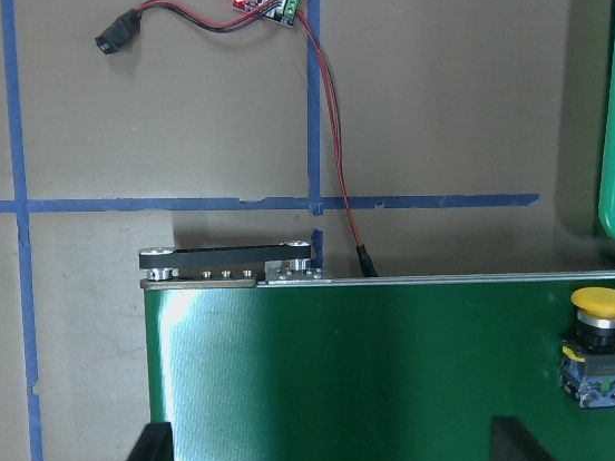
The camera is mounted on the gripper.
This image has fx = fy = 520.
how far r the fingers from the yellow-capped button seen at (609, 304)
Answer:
roughly 276 mm
